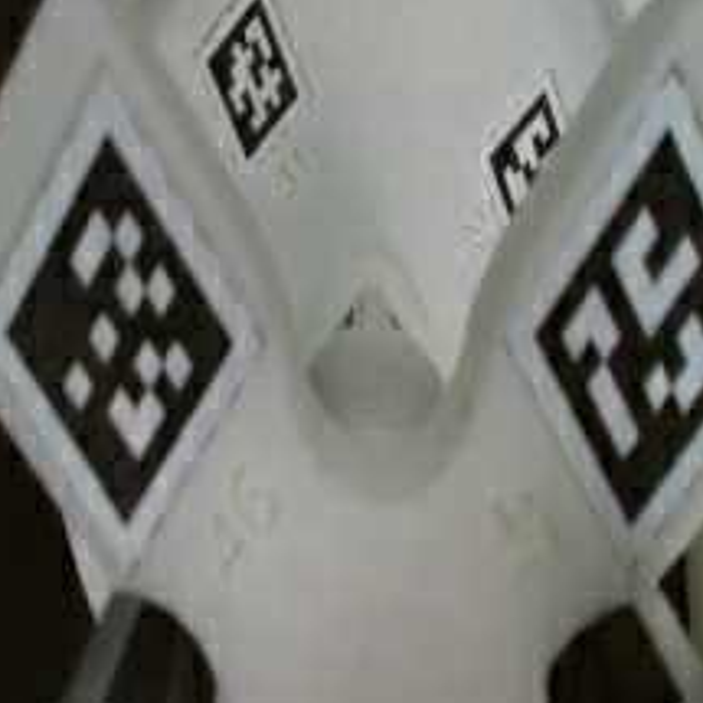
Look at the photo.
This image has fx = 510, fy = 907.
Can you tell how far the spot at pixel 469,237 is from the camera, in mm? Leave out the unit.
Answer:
169
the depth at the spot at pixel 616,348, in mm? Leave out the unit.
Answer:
60
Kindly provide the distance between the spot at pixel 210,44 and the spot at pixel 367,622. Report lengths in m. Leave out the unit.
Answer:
0.13
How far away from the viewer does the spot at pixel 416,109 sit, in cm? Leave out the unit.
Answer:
16
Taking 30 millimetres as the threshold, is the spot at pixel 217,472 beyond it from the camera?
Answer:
Yep
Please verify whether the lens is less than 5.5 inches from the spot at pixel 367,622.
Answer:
Yep
